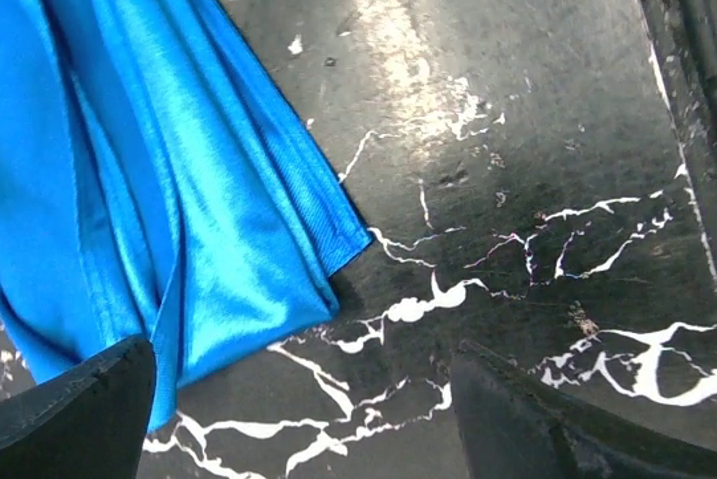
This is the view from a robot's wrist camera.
The TCP must translate sideways to align with the cloth at [166, 224], by 0.054m left.
The cloth at [166, 224] is at a depth of 0.226m.
